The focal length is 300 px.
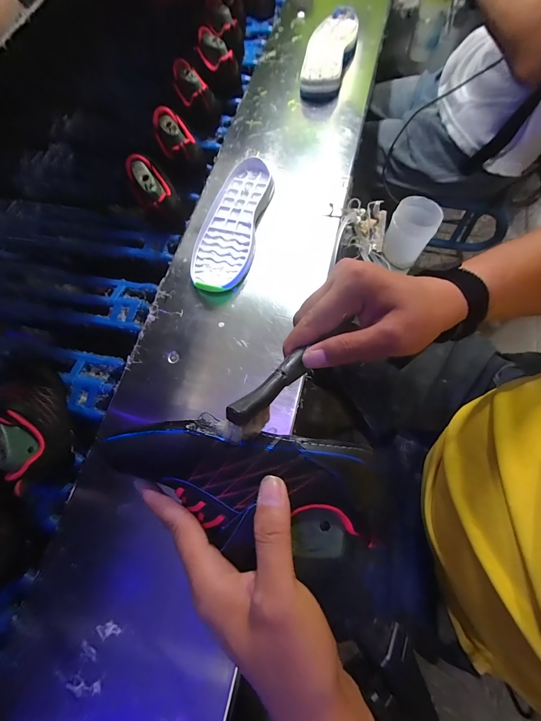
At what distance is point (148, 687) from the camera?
0.287 metres

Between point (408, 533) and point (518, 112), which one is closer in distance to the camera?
point (408, 533)

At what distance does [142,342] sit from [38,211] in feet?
1.333

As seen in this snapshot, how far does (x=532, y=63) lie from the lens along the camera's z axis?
41.2cm

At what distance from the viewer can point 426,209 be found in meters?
0.490

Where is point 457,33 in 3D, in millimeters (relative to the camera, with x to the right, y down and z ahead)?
(468, -817, 759)

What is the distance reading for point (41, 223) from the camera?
57.6 cm

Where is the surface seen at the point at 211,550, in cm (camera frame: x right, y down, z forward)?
(-3.8, 12.4, 19.8)

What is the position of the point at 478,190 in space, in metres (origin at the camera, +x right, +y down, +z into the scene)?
(0.460, -0.376, 0.671)

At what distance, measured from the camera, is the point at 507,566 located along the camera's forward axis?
24.4 centimetres

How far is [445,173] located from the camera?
2.178 ft

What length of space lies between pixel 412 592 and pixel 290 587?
10.45 inches

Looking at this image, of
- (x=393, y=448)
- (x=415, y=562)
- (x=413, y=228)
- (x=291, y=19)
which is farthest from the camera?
(x=291, y=19)

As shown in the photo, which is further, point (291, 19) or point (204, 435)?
point (291, 19)

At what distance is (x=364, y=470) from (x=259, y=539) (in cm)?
27.6

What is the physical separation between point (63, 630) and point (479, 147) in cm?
96.2

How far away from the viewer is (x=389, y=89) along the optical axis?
2.583ft

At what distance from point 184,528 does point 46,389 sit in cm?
34.1

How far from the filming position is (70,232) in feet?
1.849

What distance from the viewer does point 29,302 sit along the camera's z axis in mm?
508

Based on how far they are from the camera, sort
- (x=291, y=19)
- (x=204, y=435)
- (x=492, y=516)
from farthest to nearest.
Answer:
(x=291, y=19), (x=492, y=516), (x=204, y=435)

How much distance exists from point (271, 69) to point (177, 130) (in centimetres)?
28.5
